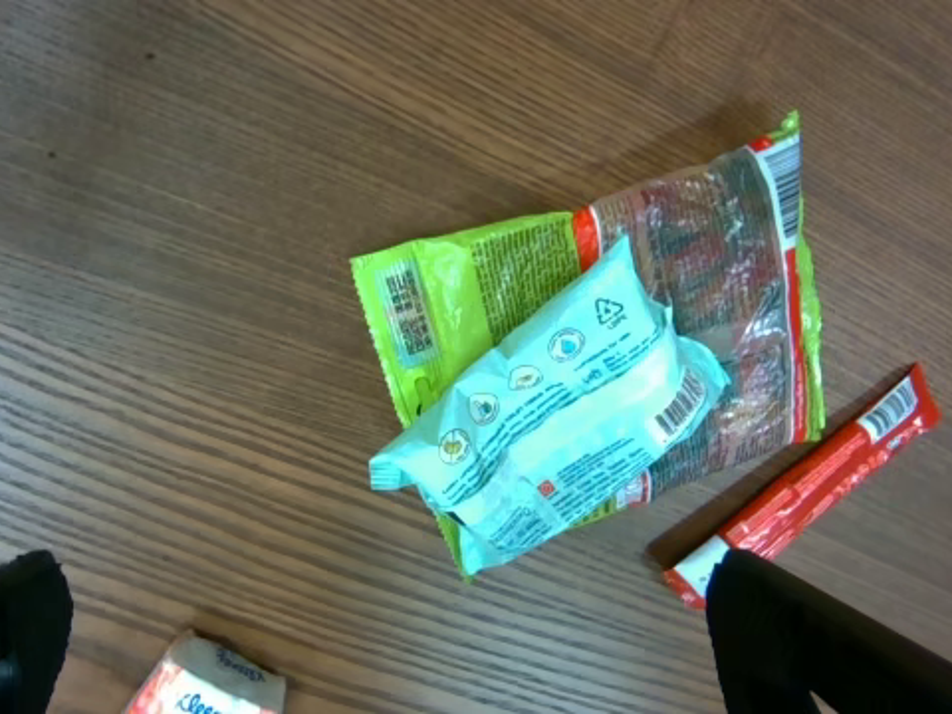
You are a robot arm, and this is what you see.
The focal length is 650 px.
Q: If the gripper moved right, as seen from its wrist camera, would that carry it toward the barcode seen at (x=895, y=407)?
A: yes
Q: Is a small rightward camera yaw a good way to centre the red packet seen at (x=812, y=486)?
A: yes
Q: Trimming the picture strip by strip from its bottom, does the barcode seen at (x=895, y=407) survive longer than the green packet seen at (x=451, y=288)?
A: no
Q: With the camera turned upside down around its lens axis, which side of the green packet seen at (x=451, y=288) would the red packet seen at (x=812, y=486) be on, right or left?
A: left
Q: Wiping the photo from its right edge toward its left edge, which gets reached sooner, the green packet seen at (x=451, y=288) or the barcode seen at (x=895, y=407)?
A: the barcode
